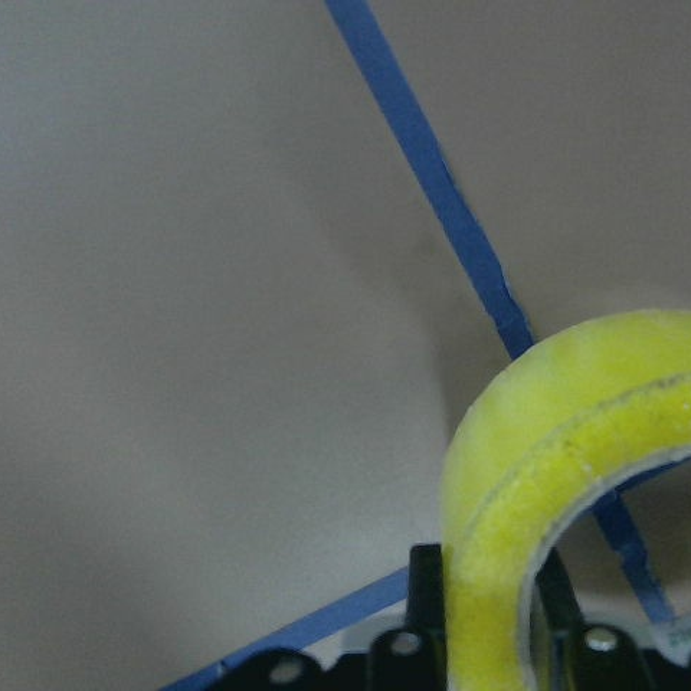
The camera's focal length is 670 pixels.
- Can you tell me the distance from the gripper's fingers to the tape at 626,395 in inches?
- 3 inches.
